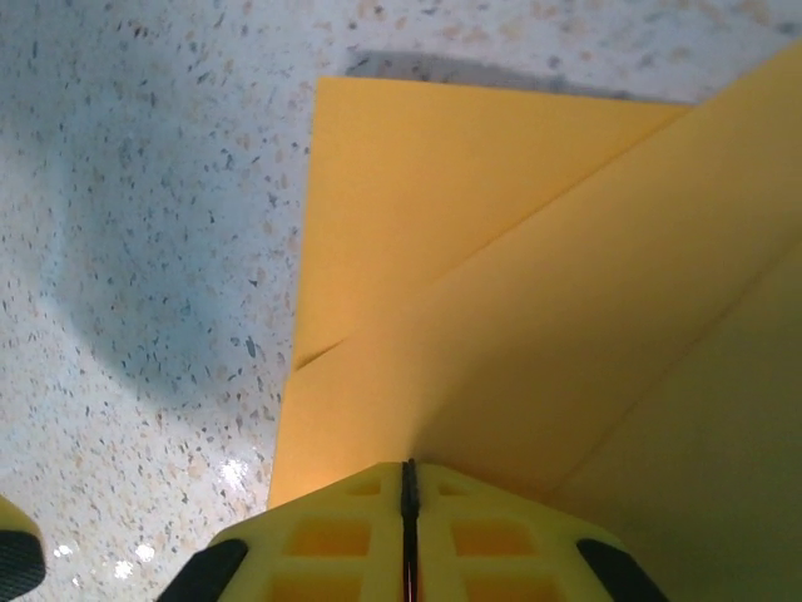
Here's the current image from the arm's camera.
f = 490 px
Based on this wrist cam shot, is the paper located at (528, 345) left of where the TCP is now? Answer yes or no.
no
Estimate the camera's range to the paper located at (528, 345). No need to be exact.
It's about 8 cm away.
